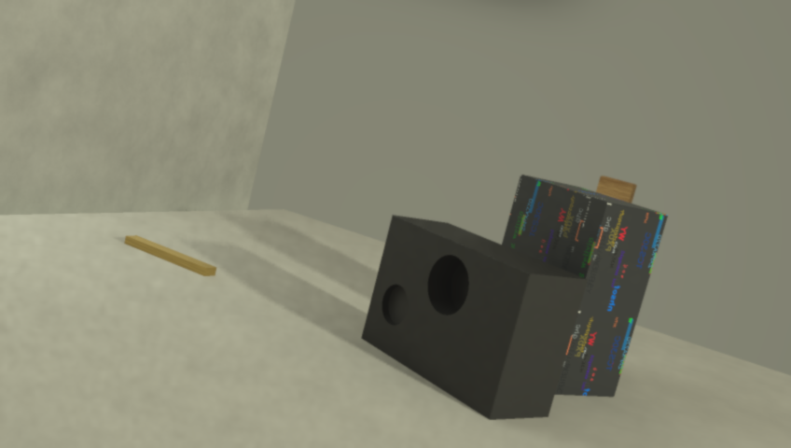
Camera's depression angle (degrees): 8°
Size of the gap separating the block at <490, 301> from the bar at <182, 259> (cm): 16.2 centimetres
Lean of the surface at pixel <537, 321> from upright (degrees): 0°
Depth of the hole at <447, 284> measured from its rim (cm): 2.4 centimetres
